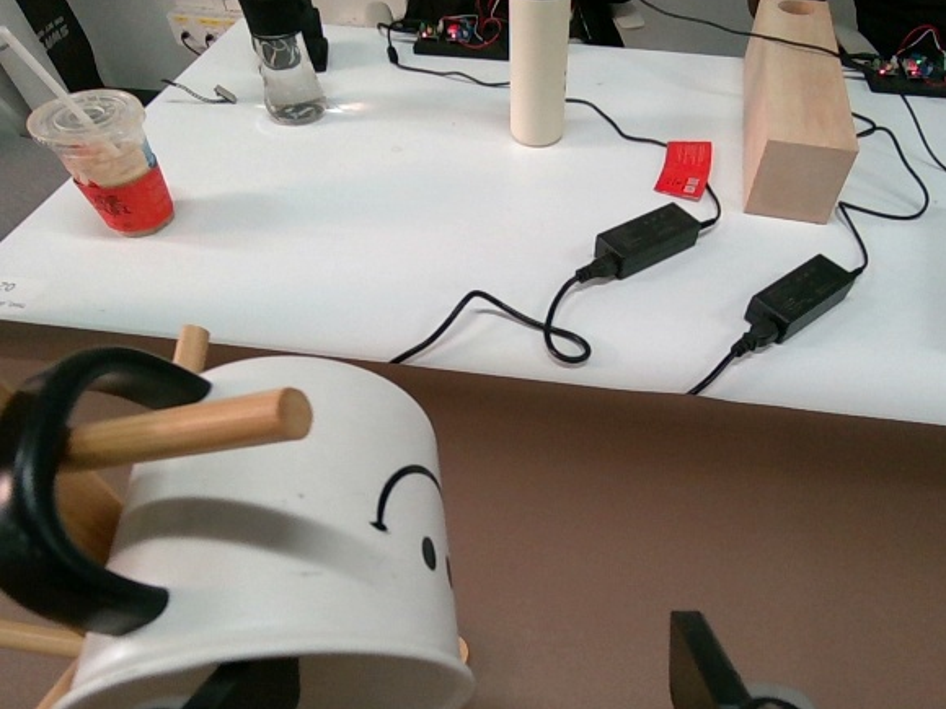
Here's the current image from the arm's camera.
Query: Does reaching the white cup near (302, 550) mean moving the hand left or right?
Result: Left
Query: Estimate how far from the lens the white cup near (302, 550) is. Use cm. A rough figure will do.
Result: 14 centimeters
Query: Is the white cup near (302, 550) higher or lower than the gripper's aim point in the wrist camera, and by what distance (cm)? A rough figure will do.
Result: Up by 3 centimeters
